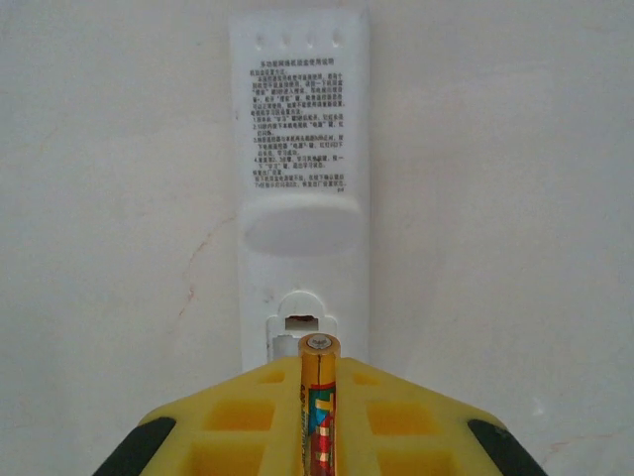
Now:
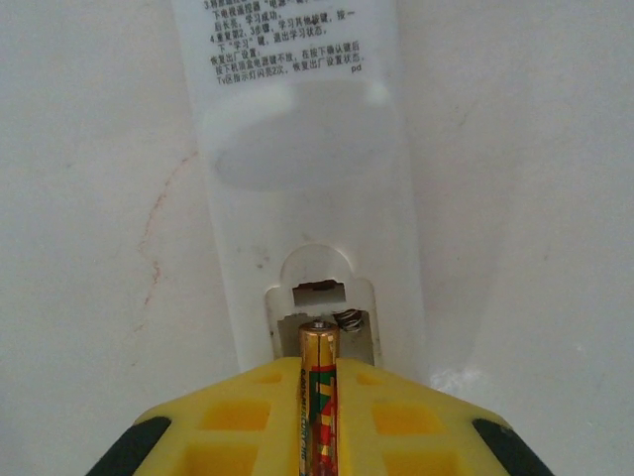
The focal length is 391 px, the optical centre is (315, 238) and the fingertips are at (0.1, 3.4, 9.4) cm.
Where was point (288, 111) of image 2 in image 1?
[296, 209]
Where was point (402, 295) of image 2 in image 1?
[355, 331]
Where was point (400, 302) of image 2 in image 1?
[353, 336]
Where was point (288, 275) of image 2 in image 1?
[284, 309]
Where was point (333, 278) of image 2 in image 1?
[312, 314]
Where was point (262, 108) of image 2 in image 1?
[280, 205]
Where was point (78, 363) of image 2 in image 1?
[121, 352]
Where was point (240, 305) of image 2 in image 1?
[249, 325]
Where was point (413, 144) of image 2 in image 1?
[372, 237]
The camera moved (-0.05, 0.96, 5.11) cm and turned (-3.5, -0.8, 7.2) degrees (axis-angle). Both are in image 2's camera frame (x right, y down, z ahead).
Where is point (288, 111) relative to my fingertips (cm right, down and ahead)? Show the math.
Same point in image 1: (296, 209)
Lens distortion: small
Without the rotation = (296, 209) rotated by (3.5, 0.8, -7.2) degrees = (296, 187)
Shift in y = 187 - 111 = 76 px
Pixels from centre = 187 - 238 = -51 px
Depth = (focal length * move down - pixels from centre * move ahead) / shift = (391 * 0.96 - (-51) * 5.11) / 76 = (375.36 - (-260.61)) / 76 = 635.97 / 76 = 8.4 cm
Right of the camera = (x - centre x) * depth / focal length = (288 - 315) * 8.4 / 391 = -0.6 cm
Down from the camera = (y - centre y) * depth / focal length = (111 - 238) * 8.4 / 391 = -2.7 cm
From the fingertips = (right, down, depth) - fingertips = (-0.6, -2.7, 8.4) - (0.1, 3.4, 9.4) = (-0.7, -6.1, -1.0) cm
If I closed now, would that point be between the fingertips? no
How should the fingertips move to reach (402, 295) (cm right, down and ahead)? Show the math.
Same point in image 1: (355, 331)
Lens distortion: small
Without the rotation = (355, 331) rotated by (3.5, 0.8, -7.2) degrees = (370, 300)
Shift in x = 370 - 402 = -32 px
Pixels from centre = 370 - 315 = 55 px
Depth = (focal length * move right - pixels from centre * move ahead) / shift = (391 * (-0.05) - 55 * 5.11) / (-32) = (-19.55 - 281.05) / (-32) = -300.6 / (-32) = 9.4 cm
Right of the camera = (x - centre x) * depth / focal length = (402 - 315) * 9.4 / 391 = 2.1 cm
Down from the camera = (y - centre y) * depth / focal length = (295 - 238) * 9.4 / 391 = 1.4 cm
From the fingertips = (right, down, depth) - fingertips = (2.1, 1.4, 9.4) - (0.1, 3.4, 9.4) = (2.0, -2.0, 0.0) cm
If I closed now, would that point be between the fingertips? maybe
